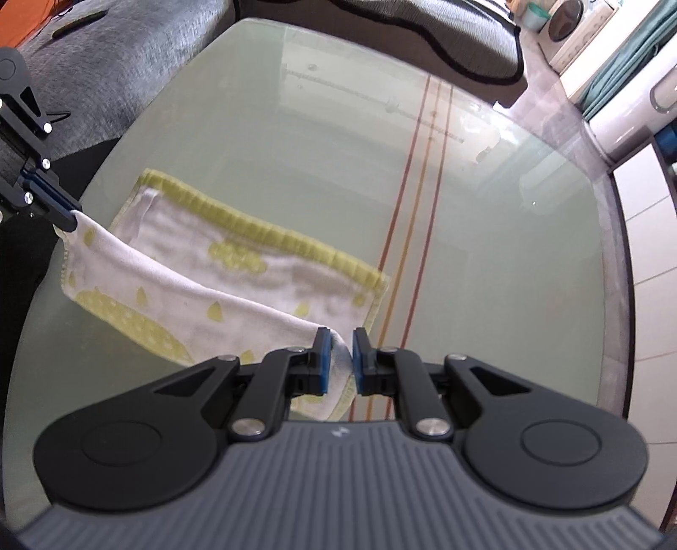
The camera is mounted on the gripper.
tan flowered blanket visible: N
nearest pick (the grey cushioned seat seen at (127, 55), the spot at (361, 186)): spot at (361, 186)
